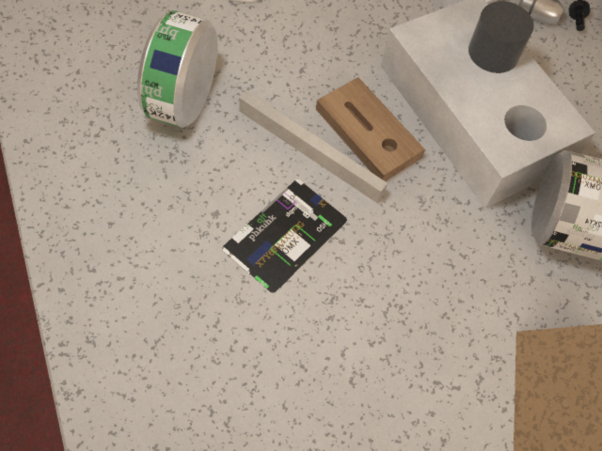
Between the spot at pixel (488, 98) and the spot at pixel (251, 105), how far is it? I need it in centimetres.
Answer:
19 cm
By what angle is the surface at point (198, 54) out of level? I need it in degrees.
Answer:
89 degrees
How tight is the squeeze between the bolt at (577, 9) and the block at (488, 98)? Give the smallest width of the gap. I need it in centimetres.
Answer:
9 cm
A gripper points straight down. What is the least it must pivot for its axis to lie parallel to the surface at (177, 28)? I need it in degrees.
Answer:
84 degrees
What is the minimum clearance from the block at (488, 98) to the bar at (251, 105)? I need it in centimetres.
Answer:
7 cm
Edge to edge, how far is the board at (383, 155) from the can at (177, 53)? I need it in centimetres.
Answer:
9 cm
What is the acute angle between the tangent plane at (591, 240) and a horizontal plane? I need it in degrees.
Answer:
72 degrees
